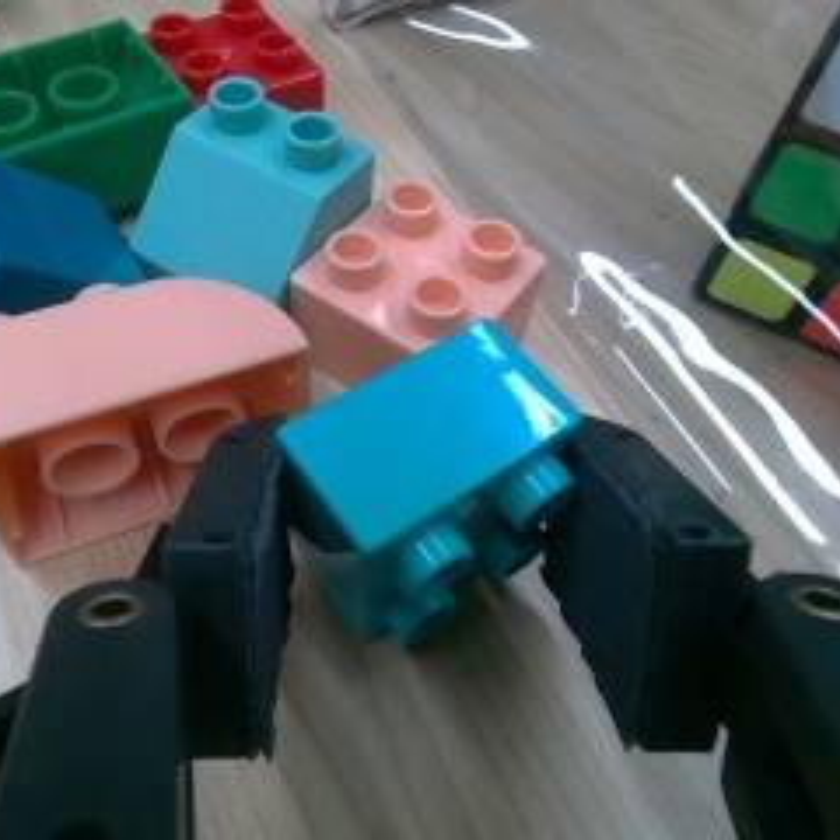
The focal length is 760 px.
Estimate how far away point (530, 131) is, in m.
0.179
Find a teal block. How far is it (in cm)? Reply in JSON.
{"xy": [260, 187], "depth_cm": 12.4}
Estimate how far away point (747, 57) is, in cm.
20.0
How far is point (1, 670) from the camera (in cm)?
10.6
